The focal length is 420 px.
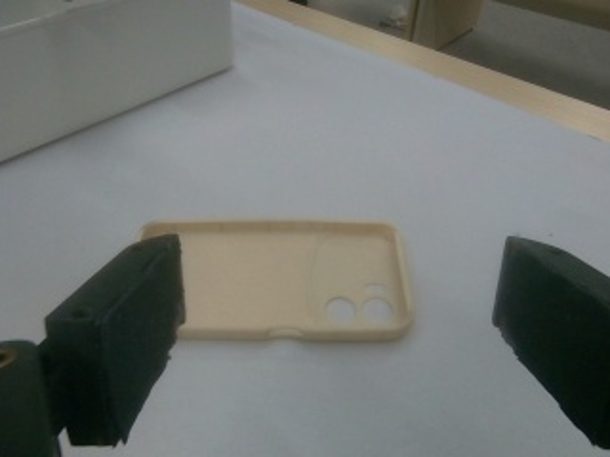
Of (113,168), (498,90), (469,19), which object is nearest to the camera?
(113,168)

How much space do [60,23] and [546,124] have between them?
39.2 cm

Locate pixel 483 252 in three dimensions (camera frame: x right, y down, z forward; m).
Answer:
(0.111, 0.015, 0.260)

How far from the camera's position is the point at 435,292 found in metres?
0.241

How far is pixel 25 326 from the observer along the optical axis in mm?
231

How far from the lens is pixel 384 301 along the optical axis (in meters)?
0.237

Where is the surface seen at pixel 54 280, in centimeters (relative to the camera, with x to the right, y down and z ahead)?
(-15.4, 3.2, 25.2)

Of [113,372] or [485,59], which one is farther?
[485,59]

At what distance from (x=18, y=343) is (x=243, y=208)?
22.9cm

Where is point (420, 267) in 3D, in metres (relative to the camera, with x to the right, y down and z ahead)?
(0.070, 0.024, 0.253)

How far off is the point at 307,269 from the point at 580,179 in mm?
214

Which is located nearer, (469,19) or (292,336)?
(292,336)

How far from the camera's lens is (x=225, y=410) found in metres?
0.199

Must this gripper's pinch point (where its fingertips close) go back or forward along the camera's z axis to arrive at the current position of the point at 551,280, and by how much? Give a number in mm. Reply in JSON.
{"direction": "back", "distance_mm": 33}

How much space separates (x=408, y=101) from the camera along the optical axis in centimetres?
38.0

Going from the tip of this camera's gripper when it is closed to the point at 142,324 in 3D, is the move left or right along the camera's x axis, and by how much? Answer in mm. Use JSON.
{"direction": "left", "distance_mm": 38}

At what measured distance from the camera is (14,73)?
0.977 feet

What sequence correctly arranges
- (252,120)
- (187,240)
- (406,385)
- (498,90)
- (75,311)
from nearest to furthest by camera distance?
(75,311)
(406,385)
(187,240)
(252,120)
(498,90)

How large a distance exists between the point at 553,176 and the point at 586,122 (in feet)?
0.423

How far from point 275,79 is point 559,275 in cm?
38.0

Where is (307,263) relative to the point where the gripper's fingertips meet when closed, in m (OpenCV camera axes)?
(-0.006, 0.015, 0.144)

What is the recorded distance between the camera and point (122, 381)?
0.223 ft

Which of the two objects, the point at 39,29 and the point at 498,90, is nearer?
the point at 39,29

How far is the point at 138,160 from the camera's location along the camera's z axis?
1.079 ft

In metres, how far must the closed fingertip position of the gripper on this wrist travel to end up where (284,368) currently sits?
0.121

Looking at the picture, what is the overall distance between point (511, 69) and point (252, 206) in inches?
76.18

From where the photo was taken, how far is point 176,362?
0.215 metres
